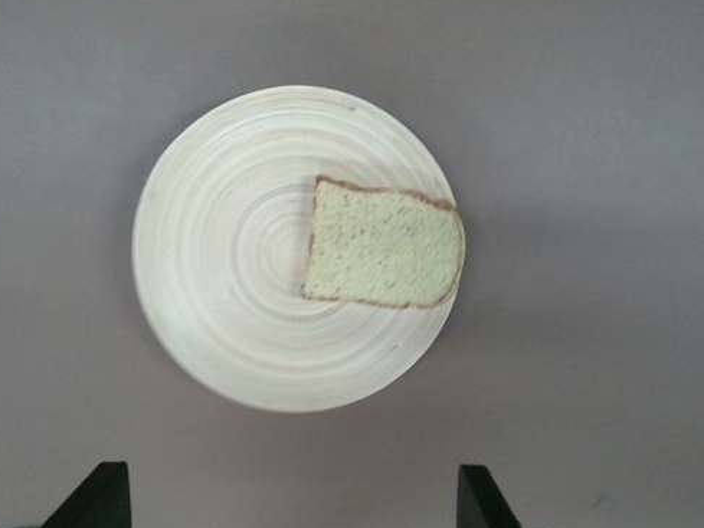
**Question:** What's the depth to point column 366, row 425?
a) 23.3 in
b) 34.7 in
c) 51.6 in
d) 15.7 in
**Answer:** a

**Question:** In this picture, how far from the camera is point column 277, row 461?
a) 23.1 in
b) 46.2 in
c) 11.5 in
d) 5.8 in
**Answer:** a

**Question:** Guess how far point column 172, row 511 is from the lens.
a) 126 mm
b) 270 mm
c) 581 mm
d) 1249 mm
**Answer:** c

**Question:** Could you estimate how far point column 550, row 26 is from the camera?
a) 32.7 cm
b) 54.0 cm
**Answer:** b

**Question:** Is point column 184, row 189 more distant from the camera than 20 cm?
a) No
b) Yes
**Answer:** b

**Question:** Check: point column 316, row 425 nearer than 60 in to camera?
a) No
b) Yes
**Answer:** b

